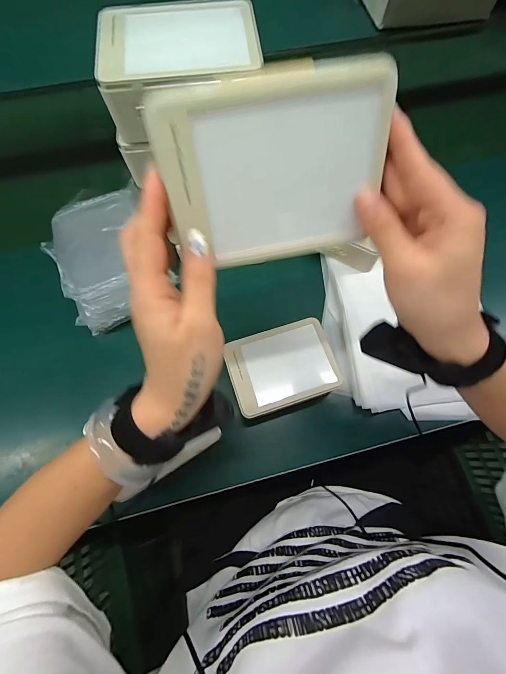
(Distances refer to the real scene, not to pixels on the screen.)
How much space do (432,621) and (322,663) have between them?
77 millimetres

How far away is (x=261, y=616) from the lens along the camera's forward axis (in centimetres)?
23.6

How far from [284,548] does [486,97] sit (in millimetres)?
1380

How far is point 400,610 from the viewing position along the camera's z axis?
0.716 ft

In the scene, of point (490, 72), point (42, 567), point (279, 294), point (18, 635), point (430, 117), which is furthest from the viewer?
point (430, 117)

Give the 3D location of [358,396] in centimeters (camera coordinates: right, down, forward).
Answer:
(14.8, 8.3, 44.2)

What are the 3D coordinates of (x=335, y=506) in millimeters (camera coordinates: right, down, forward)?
(125, 258, 478)

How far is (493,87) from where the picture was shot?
3.206 ft

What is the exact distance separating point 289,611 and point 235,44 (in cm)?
46.6

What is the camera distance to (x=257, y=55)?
0.273 m

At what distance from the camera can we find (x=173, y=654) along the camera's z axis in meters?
0.251

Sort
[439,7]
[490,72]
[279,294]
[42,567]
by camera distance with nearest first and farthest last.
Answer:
[42,567], [279,294], [439,7], [490,72]

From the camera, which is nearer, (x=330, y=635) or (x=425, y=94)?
(x=330, y=635)

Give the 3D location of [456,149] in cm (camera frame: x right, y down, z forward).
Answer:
(73.7, -67.8, 114.3)

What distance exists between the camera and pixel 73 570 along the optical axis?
54.5 cm

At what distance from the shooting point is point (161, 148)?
0.574 ft

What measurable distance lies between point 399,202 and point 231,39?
22.3 cm

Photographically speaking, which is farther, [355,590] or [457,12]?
[457,12]

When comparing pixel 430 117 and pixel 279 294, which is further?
pixel 430 117

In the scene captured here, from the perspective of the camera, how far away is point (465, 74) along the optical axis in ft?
3.141

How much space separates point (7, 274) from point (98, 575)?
0.837 metres

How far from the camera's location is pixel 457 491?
0.735m

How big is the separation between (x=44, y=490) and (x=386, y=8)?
41.88 inches
